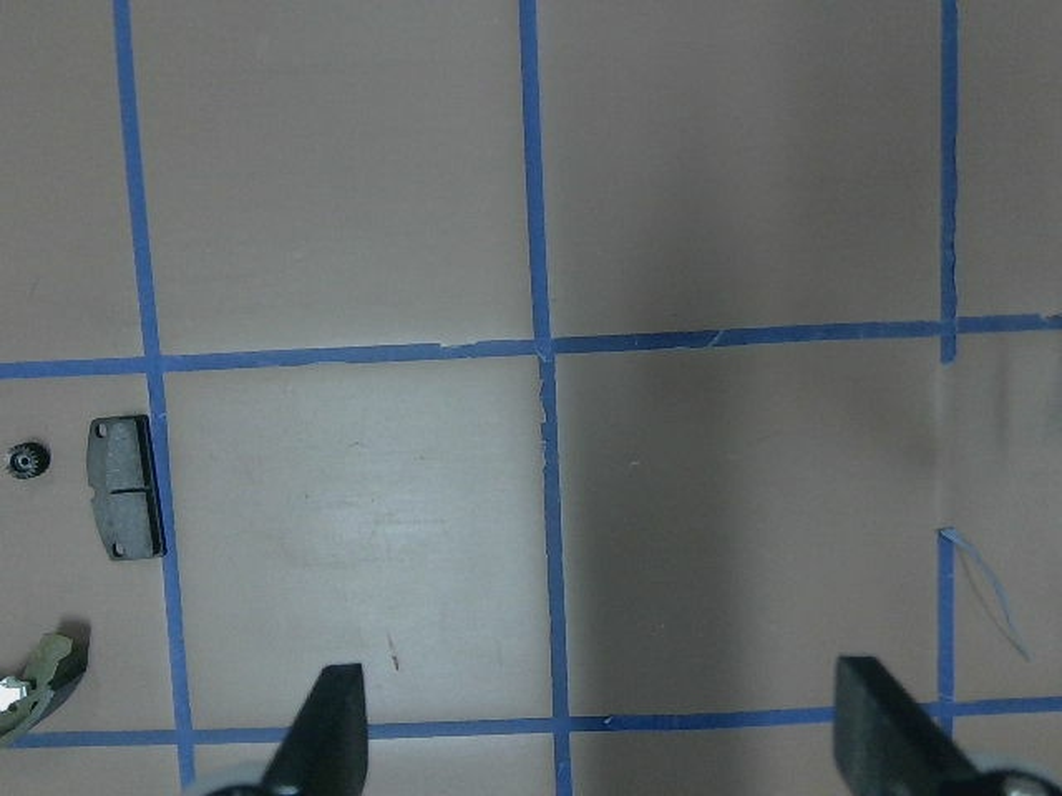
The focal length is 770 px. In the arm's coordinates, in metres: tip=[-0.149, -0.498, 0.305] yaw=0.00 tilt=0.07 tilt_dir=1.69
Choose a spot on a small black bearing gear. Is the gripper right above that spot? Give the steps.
Small black bearing gear: pixel (27, 460)
Spot straight below the gripper: (565, 473)
Error right in the picture ≈ -0.330 m
Error up in the picture ≈ 0.016 m
Picture right, in the arm's axes = (cos(yaw), sin(yaw)) = (cos(0.00), sin(0.00)) = (1.000, 0.000)
Picture up, in the arm's axes = (-sin(yaw), cos(yaw)) = (0.000, 1.000)
Move = error right * picture right + error up * picture up = -0.330 * (1.000, 0.000) + 0.016 * (0.000, 1.000) = (-0.330, 0.016) m
Target = tip + move = (-0.149, -0.498) + (-0.330, 0.016) = (-0.479, -0.482) m
Length of the move = sqrt((-0.330)^2 + 0.016^2) = 0.330 m
Lined up (within 0.02 m)? 0.330 >= 0.02, so no
